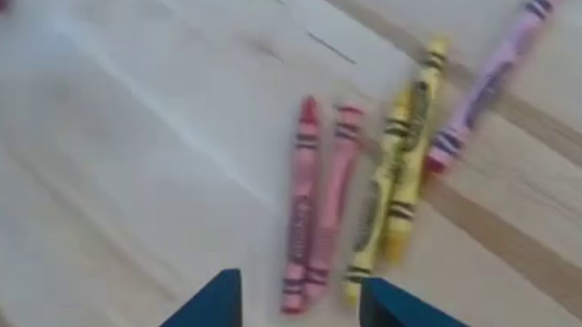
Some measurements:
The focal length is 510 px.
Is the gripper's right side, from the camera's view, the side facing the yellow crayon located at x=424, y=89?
Yes.

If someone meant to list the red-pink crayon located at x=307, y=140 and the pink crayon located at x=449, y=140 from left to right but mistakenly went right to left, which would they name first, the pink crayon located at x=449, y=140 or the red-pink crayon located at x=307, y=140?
The pink crayon.

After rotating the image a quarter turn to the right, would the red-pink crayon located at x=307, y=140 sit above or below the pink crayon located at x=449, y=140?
Above.

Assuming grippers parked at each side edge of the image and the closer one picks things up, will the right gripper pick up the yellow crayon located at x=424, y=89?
Yes.

